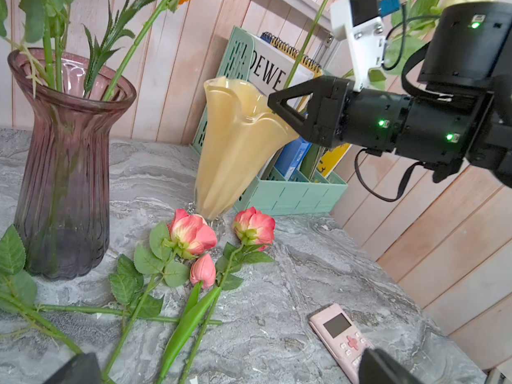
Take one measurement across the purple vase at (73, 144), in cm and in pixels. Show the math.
Actual size ≈ 22.1 cm
Edges: (70, 54), (79, 275)
Size in the image = sqrt((79 - 70)^2 + (275 - 54)^2) = 221 px
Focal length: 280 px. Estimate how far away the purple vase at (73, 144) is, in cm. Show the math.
Depth = focal length * actual size / size in the image = 280 * 22.1 / 221 = 28.0 cm
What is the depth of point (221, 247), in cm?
47.5
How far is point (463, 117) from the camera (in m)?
0.235
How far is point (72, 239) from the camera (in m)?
0.296
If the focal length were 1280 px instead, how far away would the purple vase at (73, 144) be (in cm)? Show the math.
Depth = focal length * actual size / size in the image = 1280 * 22.1 / 221 = 128.0 cm
